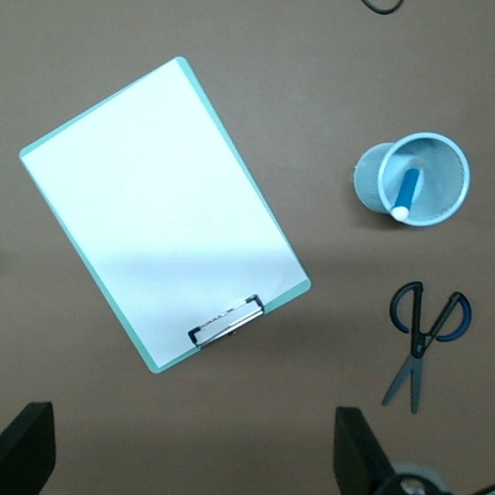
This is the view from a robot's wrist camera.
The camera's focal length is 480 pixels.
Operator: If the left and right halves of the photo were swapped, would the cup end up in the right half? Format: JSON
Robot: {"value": "no"}
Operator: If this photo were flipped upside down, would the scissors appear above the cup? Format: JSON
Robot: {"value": "yes"}
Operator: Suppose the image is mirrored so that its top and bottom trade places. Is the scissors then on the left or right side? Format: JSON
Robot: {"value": "right"}
